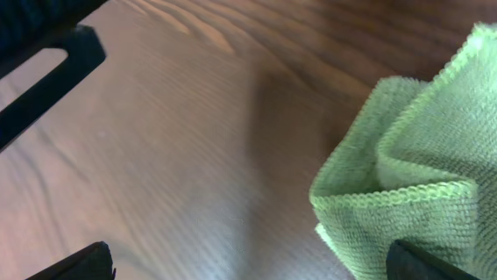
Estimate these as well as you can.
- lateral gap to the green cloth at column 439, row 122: right by 7cm
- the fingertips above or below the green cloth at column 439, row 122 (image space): below
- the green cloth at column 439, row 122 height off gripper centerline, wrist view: up by 4cm
